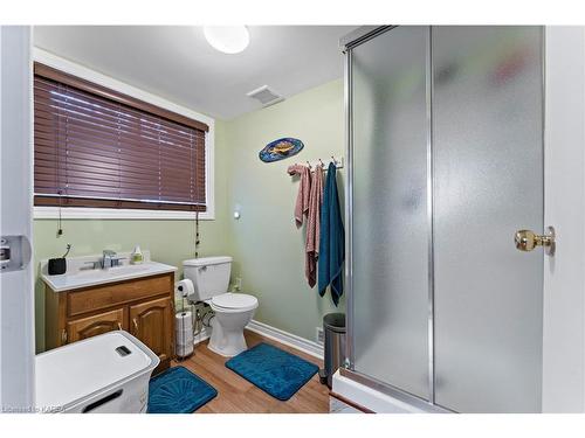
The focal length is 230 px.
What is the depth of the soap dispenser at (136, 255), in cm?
190.7
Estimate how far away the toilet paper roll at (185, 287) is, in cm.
201.6
